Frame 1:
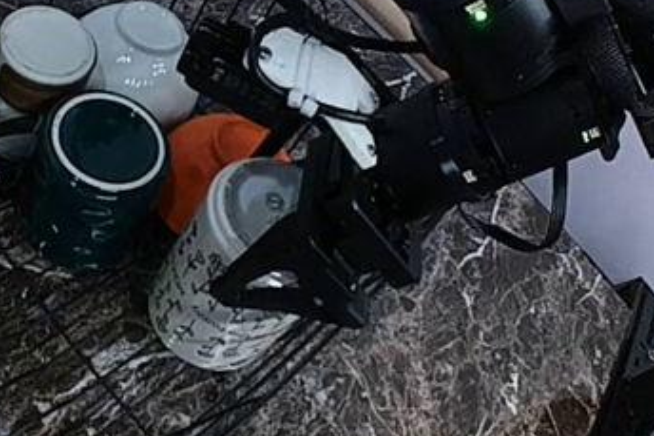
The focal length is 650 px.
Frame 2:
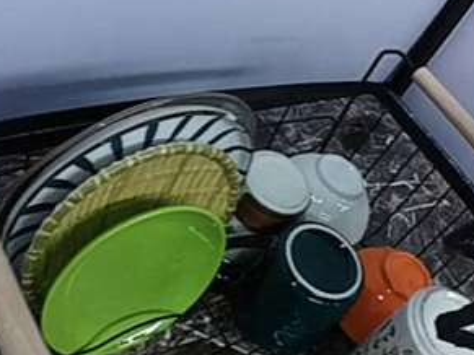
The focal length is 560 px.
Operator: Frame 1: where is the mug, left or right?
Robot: Left
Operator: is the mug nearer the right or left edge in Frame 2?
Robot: Right
